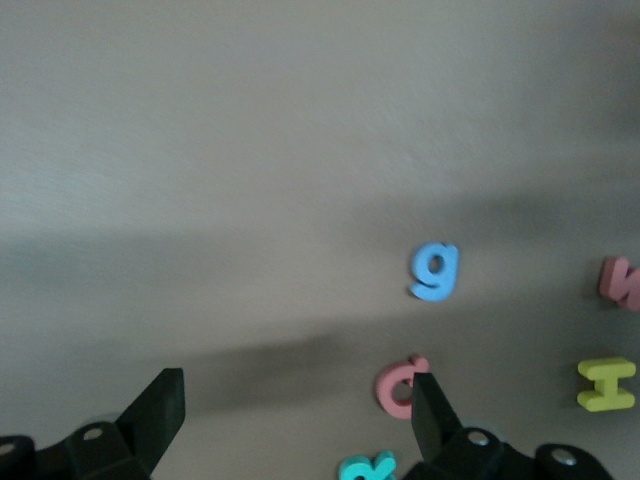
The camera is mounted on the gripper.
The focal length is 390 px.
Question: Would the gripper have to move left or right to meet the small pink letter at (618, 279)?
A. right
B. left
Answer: A. right

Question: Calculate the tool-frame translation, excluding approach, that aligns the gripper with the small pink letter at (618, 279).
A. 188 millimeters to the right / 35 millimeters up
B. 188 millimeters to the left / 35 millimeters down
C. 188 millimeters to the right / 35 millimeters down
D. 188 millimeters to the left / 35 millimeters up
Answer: A. 188 millimeters to the right / 35 millimeters up

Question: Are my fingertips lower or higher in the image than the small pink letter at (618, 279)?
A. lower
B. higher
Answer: A. lower

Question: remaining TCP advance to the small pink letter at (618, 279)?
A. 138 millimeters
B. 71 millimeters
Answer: B. 71 millimeters

